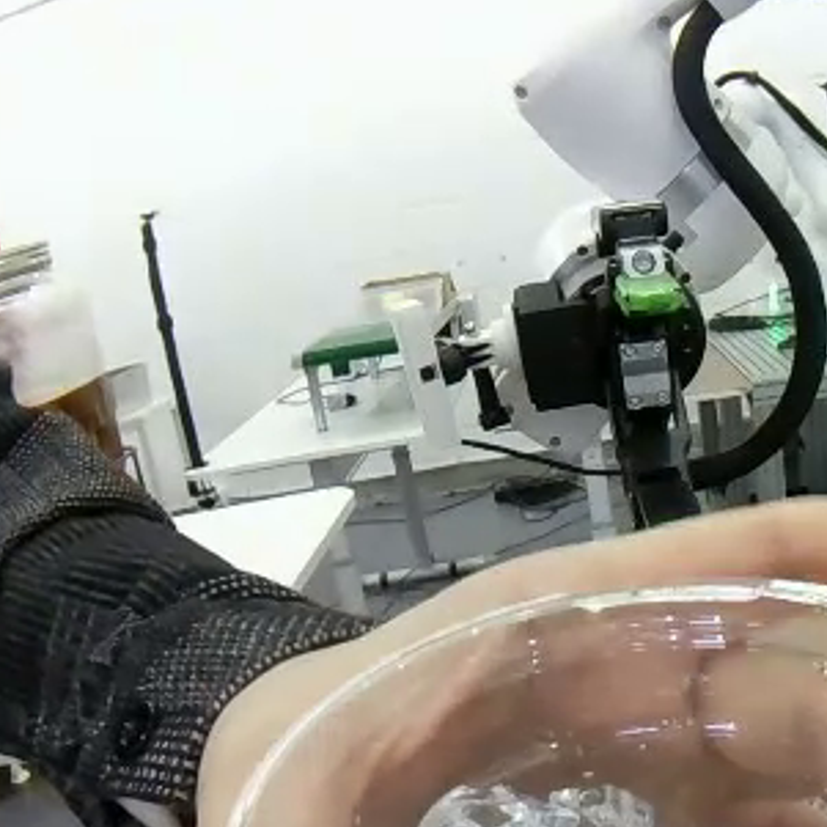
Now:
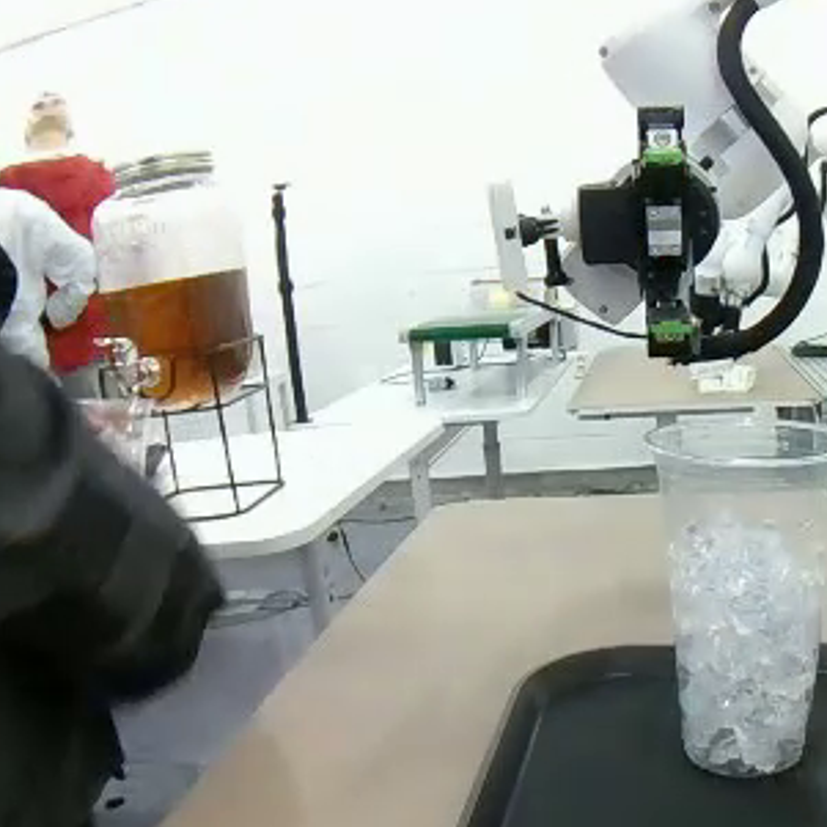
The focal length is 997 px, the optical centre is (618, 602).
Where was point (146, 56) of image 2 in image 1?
[1, 78]
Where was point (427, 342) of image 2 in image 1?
[322, 364]
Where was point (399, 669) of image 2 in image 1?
out of view
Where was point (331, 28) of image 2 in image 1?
[190, 28]
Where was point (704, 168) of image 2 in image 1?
[672, 247]
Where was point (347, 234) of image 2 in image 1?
[227, 243]
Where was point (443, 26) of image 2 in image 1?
[308, 13]
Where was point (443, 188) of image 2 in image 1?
[323, 184]
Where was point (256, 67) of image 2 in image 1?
[116, 77]
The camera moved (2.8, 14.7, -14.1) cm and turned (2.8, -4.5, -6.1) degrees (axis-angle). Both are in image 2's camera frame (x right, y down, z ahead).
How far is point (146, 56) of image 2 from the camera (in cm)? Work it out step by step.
Match in image 1: (1, 78)
Lens distortion: too large to triangulate
Depth ≈ 332.6 cm
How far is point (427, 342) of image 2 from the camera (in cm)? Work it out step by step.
Match in image 1: (322, 364)
Lens distortion: too large to triangulate
Depth ≈ 230.1 cm
